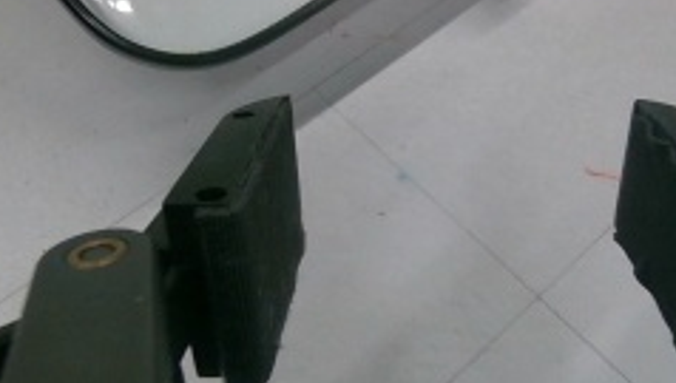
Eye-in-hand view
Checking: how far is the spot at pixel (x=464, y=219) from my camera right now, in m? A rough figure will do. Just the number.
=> 0.16
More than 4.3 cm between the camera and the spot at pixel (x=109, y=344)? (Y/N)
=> Y.
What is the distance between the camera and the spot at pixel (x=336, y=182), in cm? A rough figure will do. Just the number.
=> 17
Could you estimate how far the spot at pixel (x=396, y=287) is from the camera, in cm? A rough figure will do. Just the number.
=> 16
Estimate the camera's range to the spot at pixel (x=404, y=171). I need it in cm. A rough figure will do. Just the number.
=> 17
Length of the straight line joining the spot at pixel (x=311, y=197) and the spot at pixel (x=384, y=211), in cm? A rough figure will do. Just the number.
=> 2
